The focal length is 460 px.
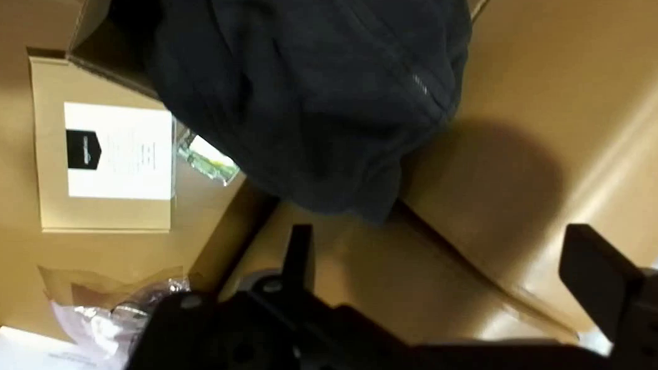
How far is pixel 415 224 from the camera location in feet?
1.628

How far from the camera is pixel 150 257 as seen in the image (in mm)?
748

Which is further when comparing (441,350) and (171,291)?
(171,291)

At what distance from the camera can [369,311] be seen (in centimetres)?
49.1

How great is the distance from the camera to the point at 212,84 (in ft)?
1.364

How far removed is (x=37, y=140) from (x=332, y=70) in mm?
433

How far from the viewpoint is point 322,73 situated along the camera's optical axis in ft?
1.328

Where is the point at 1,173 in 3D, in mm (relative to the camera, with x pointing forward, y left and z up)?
(657, 447, 16)

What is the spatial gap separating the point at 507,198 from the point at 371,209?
142 millimetres

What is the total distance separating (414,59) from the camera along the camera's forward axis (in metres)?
0.402

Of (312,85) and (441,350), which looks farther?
(312,85)

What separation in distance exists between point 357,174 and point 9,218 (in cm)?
53.9

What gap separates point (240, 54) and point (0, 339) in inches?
25.22

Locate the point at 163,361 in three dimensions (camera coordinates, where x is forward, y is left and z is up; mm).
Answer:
(90, 32, -34)

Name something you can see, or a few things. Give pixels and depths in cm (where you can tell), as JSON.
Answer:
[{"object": "small green-and-white packet", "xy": [208, 159]}, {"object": "book", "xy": [103, 213], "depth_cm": 65.7}, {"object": "cloth", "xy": [308, 85], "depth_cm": 41.4}]

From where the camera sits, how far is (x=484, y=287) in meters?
0.416

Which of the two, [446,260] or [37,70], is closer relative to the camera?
[446,260]

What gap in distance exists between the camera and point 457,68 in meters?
0.422
